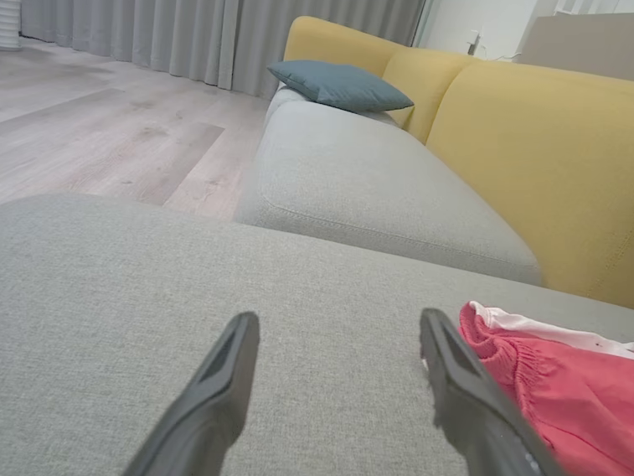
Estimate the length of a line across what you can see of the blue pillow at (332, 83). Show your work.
Real size: about 65.3 cm
Edge pixels: (269, 66), (412, 105)
Size in pixels = sqrt((412 - 269)^2 + (105 - 66)^2) = 148 px
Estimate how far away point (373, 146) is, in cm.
105.8
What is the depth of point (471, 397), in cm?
7.6
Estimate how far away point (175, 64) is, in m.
3.303
